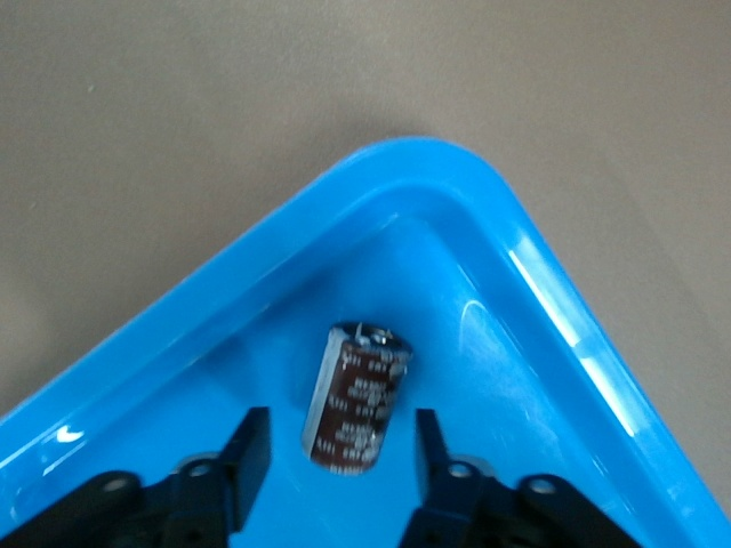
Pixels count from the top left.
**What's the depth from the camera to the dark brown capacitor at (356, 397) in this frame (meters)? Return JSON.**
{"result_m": 0.144}

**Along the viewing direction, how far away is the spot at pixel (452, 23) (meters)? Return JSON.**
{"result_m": 0.151}

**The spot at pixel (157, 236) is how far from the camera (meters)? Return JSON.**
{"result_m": 0.167}

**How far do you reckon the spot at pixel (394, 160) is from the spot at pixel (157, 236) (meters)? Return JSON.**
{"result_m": 0.099}

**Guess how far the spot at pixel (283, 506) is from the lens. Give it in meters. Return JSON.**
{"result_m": 0.183}

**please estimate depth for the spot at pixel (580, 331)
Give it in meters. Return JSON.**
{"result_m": 0.134}

